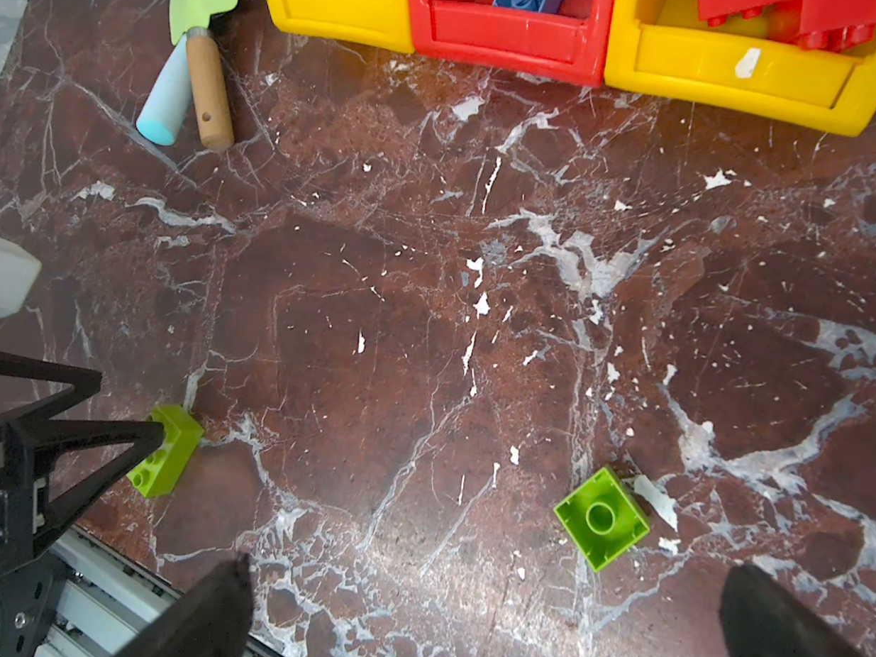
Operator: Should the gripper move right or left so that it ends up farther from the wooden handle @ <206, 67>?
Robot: right
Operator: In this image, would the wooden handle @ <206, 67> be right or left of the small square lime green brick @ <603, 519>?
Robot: left
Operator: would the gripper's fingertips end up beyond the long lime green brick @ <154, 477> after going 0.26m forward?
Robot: Yes.
